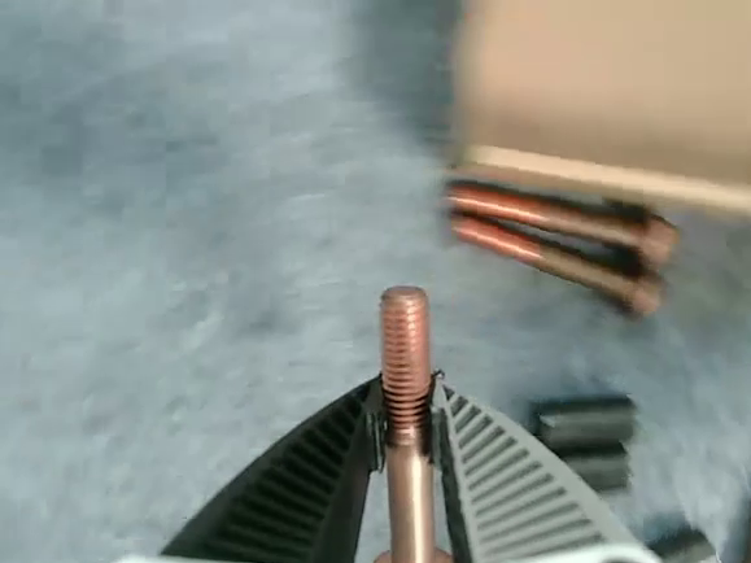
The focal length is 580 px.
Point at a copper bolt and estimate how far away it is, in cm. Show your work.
Position in the image: (638, 292)
Endpoints: (457, 215), (660, 301)
Size in pixels = sqrt((660 - 457)^2 + (301 - 215)^2) = 220 px
Real size: about 7.6 cm
Depth = focal length * real size / size in pixels = 580 * 7.6 / 220 = 20.0 cm
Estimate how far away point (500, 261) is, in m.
0.210
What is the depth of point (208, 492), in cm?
21.3
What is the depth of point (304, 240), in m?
0.203
